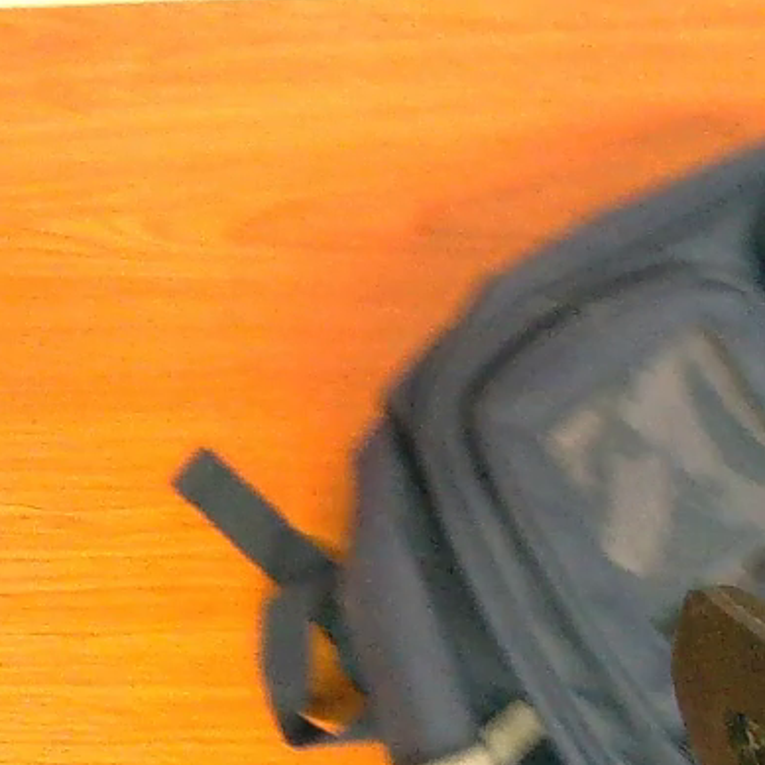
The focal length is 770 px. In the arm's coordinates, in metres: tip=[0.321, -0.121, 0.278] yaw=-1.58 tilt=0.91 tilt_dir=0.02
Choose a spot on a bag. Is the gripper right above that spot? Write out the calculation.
Bag: at (699, 394)
Spot straight below the gripper: (340, 721)
Error right in the image: about 0.127 m
Error up in the image: about 0.100 m
Image right, in the arm's axes = (cos(yaw), sin(yaw)) = (cos(-1.58), sin(-1.58)) = (-0.009, -1.000)
Image up, in the arm's axes = (-sin(yaw), cos(yaw)) = (1.000, -0.009)
Move = error right * image right + error up * image up = 0.127 * (-0.009, -1.000) + 0.100 * (1.000, -0.009) = (0.099, -0.128) m
Target = tip + move = (0.321, -0.121) + (0.099, -0.128) = (0.420, -0.249) m
Distance to move = sqrt(0.099^2 + (-0.128)^2) = 0.162 m
Lined up (within 0.02 m)? 0.162 >= 0.02, so no
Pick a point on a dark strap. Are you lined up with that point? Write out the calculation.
Dark strap: at (292, 559)
Spot straight below the gripper: (340, 721)
Error right in the image: about -0.022 m
Error up in the image: about 0.070 m
Image right, in the arm's axes = (cos(yaw), sin(yaw)) = (cos(-1.58), sin(-1.58)) = (-0.009, -1.000)
Image up, in the arm's axes = (-sin(yaw), cos(yaw)) = (1.000, -0.009)
Move = error right * image right + error up * image up = -0.022 * (-0.009, -1.000) + 0.070 * (1.000, -0.009) = (0.070, 0.021) m
Target = tip + move = (0.321, -0.121) + (0.070, 0.021) = (0.391, -0.100) m
Distance to move = sqrt(0.070^2 + 0.021^2) = 0.073 m
Lined up (within 0.02 m)? 0.073 >= 0.02, so no
